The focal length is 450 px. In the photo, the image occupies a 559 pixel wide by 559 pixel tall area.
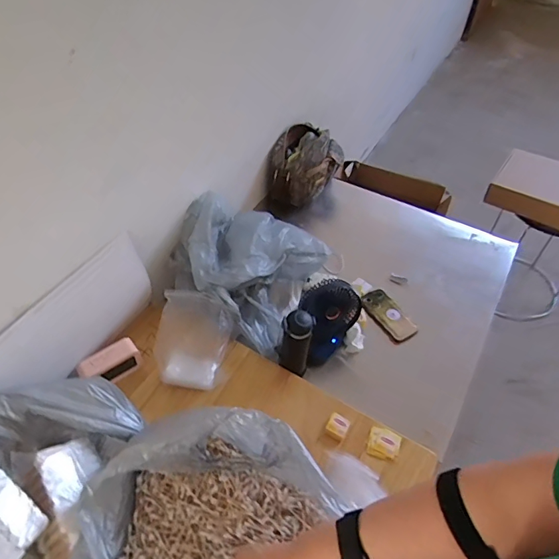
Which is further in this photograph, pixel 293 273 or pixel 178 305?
pixel 293 273

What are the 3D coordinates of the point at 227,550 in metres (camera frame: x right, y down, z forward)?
(-0.089, 0.451, 0.763)

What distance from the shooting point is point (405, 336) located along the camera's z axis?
4.170 ft

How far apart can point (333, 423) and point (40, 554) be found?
1.975ft

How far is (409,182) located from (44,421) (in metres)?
1.72

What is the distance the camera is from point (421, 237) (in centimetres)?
165.6

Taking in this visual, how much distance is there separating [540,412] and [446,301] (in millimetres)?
548

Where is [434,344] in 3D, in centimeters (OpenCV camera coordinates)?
(53.4, 22.2, 161.7)

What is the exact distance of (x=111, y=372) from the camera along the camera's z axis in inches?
40.06

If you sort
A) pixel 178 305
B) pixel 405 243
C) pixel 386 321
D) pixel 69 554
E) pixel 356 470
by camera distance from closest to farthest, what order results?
1. pixel 69 554
2. pixel 356 470
3. pixel 178 305
4. pixel 386 321
5. pixel 405 243

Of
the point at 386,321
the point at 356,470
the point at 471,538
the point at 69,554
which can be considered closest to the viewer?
the point at 471,538

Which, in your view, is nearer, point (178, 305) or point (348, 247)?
point (178, 305)

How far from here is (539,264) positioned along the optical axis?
221.2 centimetres

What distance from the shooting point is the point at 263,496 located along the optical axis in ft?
2.62

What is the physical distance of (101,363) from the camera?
1004 millimetres

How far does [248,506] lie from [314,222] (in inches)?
43.41

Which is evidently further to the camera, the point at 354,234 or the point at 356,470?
the point at 354,234

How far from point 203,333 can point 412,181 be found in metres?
1.32

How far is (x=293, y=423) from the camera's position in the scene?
41.90 inches

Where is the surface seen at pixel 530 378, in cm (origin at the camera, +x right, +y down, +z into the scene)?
(94.4, 37.0, 179.2)

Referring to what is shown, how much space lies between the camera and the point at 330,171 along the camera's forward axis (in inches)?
67.54

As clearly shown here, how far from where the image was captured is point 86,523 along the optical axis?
0.69 metres

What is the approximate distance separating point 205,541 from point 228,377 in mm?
379
